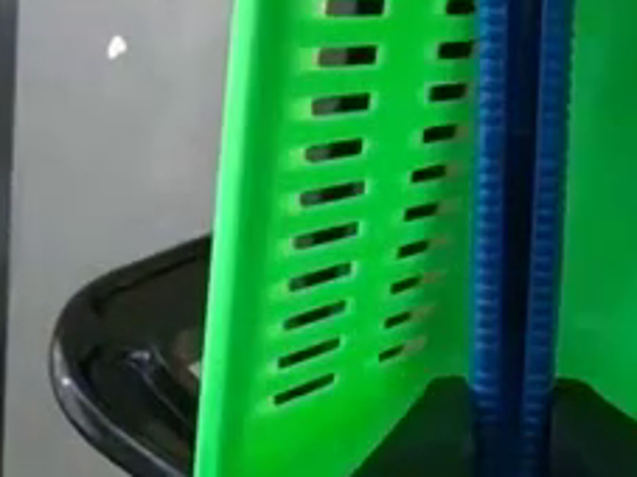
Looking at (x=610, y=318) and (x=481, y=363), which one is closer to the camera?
(x=481, y=363)

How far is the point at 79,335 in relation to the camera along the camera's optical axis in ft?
0.660

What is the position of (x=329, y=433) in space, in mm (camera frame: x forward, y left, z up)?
(155, -2, -33)

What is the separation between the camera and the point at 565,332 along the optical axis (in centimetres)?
15.7

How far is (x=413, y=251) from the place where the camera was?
156 millimetres

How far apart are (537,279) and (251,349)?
0.192 feet

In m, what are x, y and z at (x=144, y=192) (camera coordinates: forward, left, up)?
(1.549, 0.280, 0.074)

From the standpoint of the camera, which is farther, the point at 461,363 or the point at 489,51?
the point at 461,363

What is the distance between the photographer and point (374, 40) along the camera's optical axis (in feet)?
0.422

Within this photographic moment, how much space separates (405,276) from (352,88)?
3.9 centimetres

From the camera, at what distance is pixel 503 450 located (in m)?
0.093

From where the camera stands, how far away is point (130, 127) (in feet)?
5.034

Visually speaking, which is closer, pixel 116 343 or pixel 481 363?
pixel 481 363

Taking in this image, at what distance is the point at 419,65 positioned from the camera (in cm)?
13.8

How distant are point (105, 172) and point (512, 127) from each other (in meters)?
1.563

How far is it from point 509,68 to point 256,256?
5.5 cm

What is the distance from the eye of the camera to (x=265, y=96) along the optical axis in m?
0.120

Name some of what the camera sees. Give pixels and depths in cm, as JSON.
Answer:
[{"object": "blue razor", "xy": [514, 189], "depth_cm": 8.8}]
